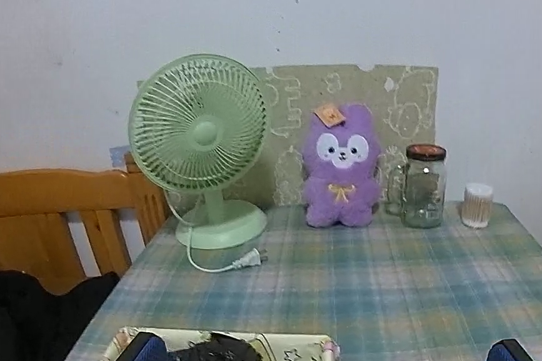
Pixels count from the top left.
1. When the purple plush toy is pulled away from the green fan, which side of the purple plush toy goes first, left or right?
Right
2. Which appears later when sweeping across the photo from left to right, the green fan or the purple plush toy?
The purple plush toy
